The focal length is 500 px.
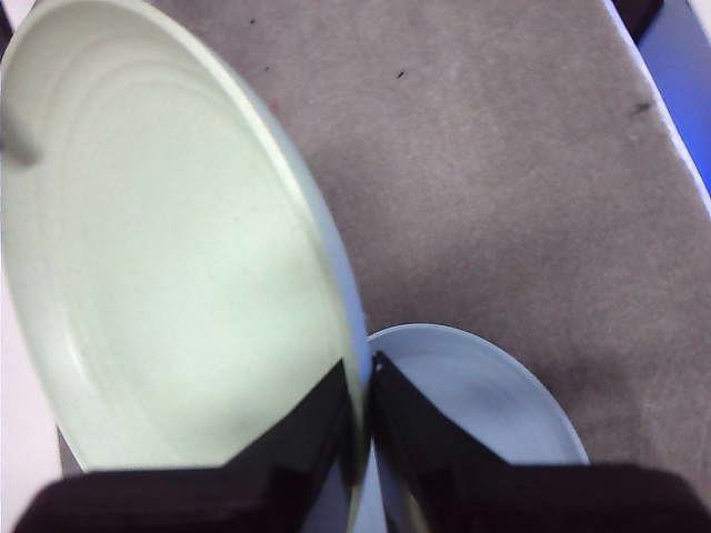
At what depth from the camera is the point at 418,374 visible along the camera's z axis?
0.335 meters

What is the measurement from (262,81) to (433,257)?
0.234 meters

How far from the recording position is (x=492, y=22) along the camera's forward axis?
1.024ft

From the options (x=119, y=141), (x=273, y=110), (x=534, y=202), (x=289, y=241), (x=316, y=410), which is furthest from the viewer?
(x=273, y=110)

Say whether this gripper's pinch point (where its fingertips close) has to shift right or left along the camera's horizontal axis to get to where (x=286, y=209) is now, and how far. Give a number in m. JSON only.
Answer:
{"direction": "left", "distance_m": 0.022}

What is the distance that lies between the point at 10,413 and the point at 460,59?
2.322 ft

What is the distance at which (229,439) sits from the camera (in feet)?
0.596

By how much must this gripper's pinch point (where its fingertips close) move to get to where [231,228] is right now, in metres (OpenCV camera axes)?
(-0.041, -0.039, 0.026)

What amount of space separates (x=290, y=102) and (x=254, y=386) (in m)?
0.310

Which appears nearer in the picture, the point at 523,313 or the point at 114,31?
the point at 114,31

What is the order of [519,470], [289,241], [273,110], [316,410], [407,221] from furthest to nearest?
[273,110] > [407,221] > [289,241] > [316,410] > [519,470]

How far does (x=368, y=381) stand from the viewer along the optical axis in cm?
11.3

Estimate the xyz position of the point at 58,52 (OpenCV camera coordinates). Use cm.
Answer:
(-9.5, -6.7, 15.8)

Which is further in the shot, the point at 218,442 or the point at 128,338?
the point at 128,338

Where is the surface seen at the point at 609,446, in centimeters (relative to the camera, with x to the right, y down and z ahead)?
(13.0, 9.6, 27.0)

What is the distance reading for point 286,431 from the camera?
9.0 centimetres

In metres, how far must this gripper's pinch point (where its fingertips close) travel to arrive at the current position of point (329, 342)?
0.018

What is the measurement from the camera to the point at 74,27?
0.488 ft

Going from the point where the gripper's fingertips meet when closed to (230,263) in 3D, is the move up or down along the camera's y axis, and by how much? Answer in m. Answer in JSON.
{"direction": "up", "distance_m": 0.028}

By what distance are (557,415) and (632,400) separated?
3.8 cm

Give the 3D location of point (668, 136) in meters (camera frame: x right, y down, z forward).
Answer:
(0.153, -0.066, 0.255)

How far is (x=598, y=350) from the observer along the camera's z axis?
273 millimetres

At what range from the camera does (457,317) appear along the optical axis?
1.067ft

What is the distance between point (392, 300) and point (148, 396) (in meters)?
0.188

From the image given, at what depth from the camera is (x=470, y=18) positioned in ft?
1.056

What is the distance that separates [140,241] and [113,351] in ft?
0.185
